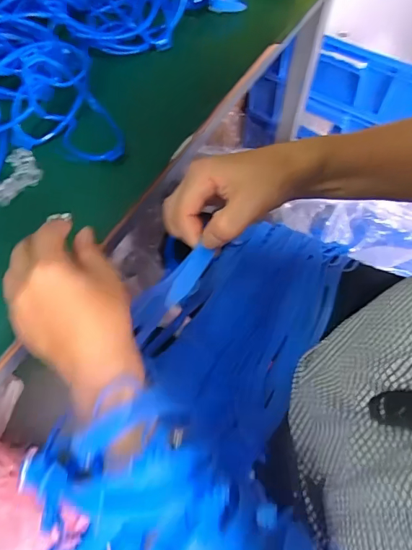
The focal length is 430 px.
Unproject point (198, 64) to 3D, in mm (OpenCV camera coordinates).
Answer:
(-12, -301, 580)

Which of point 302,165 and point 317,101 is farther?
point 317,101

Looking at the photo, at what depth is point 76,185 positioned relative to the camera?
1.443 feet

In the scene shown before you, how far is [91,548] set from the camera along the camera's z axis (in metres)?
0.269

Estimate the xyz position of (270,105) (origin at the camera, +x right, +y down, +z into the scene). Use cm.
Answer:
(15.7, -42.3, 101.9)

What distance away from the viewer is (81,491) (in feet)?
0.871

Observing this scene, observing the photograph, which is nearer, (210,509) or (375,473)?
(210,509)

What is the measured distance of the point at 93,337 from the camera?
272 mm

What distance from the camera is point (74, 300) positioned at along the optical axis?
27.4 centimetres

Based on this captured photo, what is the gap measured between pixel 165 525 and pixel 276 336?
0.270m

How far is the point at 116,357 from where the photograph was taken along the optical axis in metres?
0.272

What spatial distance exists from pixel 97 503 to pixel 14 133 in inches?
13.87

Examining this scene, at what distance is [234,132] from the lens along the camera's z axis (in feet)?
3.449

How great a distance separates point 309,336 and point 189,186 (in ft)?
0.838

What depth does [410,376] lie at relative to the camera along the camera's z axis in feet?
0.979

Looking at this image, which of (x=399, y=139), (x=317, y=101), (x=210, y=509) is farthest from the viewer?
(x=317, y=101)

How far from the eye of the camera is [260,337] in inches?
19.44

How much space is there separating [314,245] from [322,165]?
0.737 ft

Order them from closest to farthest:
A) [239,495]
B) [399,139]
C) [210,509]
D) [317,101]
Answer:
[210,509] → [239,495] → [399,139] → [317,101]

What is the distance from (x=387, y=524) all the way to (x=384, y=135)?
281 millimetres

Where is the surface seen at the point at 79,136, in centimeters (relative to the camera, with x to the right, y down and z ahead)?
(-14.6, -16.1, 47.2)

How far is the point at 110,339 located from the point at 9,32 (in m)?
0.414
